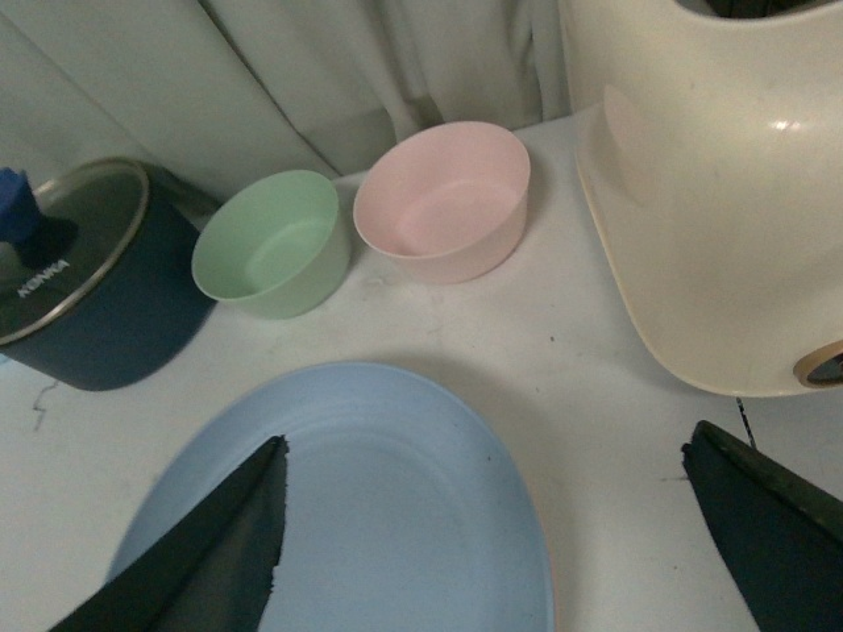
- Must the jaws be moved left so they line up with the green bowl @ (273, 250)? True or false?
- true
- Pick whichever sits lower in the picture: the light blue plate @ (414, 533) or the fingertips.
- the light blue plate @ (414, 533)
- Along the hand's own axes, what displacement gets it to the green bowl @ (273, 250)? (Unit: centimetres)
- left by 12.7 centimetres, down by 8.9 centimetres, forward by 31.1 centimetres
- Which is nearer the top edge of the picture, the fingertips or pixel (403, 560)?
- the fingertips
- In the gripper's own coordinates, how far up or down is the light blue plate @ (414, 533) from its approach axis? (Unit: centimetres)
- down by 15.1 centimetres
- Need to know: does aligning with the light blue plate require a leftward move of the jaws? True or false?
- true
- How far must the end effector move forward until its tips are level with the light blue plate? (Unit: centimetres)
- 9.6 centimetres
